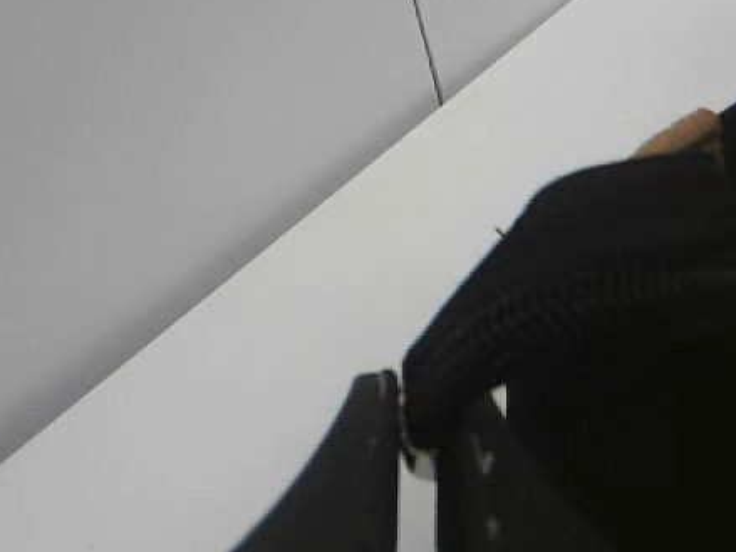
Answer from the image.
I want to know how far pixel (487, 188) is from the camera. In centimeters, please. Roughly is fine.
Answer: 50 centimeters
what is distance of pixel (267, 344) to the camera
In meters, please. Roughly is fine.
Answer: 0.44 meters
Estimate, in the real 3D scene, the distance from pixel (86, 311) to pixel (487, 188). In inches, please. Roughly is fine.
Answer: 10 inches
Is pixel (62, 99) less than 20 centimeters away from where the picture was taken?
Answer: no
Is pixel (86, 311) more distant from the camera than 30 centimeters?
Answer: yes
